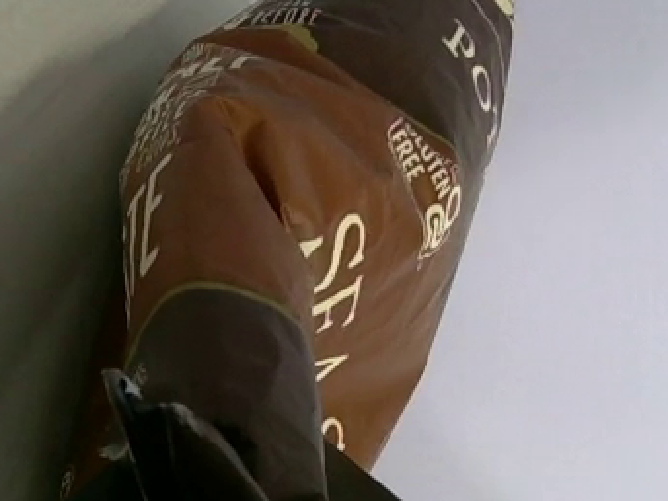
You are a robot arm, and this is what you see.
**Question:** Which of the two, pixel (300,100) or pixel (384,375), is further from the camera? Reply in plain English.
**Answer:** Pixel (384,375) is the farther one.

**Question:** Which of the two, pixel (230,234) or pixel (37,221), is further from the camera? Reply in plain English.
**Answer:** Pixel (37,221) is the farther one.

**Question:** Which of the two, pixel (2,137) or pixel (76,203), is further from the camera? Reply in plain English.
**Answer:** Pixel (76,203) is the farther one.

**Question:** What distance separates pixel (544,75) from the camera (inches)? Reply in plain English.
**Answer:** I'd estimate 16.2 inches.

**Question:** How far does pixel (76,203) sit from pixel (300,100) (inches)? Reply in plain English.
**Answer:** About 2.4 inches apart.

